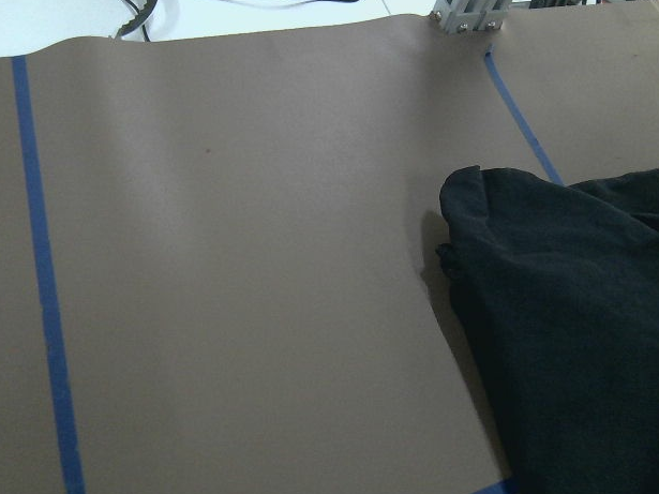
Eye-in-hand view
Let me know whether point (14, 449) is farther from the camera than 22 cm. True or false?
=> True.
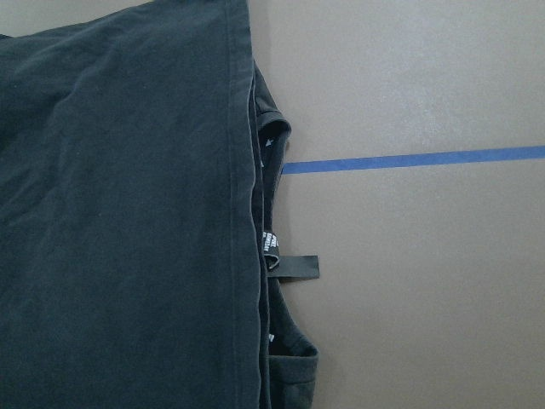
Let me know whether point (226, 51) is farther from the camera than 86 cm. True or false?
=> False.
